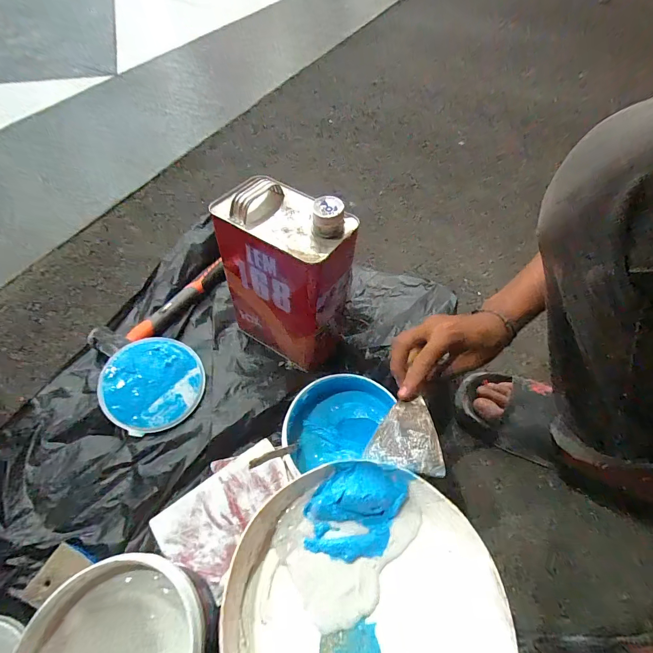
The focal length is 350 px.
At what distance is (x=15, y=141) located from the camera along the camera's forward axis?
0.790 metres

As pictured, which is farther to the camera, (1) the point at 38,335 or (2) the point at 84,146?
(2) the point at 84,146

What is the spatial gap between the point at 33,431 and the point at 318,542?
0.449 m

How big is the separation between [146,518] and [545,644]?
1.597 feet

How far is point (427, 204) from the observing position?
0.855 meters

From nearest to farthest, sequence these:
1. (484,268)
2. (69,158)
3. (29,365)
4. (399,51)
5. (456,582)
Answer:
(456,582) < (29,365) < (484,268) < (69,158) < (399,51)

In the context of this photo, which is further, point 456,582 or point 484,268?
point 484,268

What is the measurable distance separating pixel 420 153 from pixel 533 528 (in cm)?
93.2

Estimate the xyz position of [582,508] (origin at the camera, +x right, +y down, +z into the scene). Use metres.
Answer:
(0.359, 0.254, 0.485)

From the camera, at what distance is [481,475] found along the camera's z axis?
19.87 inches

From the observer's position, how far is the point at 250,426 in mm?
492

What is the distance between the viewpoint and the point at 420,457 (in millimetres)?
321

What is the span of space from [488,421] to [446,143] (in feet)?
2.775

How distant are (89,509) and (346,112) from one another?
1.136m

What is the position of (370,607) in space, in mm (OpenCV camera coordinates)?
(35, 222, 275)

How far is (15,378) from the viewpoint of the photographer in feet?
1.735

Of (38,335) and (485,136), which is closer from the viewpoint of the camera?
(38,335)

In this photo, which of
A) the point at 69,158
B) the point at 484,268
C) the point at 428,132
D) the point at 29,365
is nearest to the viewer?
the point at 29,365

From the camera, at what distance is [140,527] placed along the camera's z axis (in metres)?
0.432

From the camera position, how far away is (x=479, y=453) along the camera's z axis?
517mm

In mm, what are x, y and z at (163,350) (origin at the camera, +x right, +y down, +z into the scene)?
(-252, 38, 536)

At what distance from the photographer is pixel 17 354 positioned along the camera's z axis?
55.1cm

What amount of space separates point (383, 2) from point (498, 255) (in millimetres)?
2113
